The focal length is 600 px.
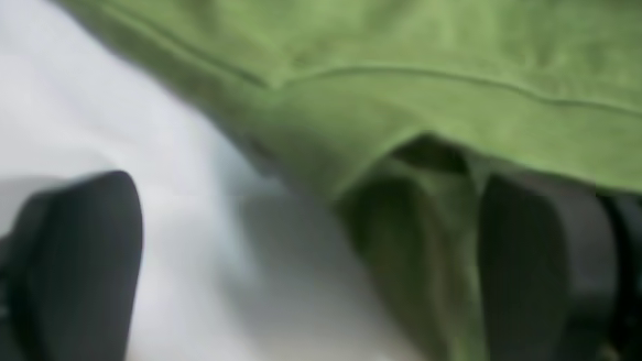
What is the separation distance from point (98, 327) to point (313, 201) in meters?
0.056

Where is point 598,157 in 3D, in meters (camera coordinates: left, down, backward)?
(-0.058, -0.004, -0.125)

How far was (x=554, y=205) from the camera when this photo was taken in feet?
0.257

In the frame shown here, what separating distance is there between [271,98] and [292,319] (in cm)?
4.6

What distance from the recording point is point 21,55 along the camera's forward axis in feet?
0.421

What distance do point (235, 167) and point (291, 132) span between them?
26 millimetres

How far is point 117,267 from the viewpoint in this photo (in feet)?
0.325

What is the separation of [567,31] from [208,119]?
7.9cm

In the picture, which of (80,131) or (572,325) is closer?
(572,325)

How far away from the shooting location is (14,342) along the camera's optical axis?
7.6cm

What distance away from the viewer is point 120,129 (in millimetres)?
129

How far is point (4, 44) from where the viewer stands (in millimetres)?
128

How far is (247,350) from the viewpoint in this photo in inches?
4.67

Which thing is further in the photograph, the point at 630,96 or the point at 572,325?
the point at 630,96

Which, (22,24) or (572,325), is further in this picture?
(22,24)

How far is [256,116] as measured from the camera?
0.365 ft

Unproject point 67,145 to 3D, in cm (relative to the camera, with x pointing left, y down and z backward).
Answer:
(5.2, -0.7, -12.6)

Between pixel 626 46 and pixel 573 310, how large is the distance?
0.270ft

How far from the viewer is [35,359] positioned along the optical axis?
7.7 cm

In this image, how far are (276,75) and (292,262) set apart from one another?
0.130 feet

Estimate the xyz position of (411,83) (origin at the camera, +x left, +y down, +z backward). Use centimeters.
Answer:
(-1.8, -1.9, -12.0)
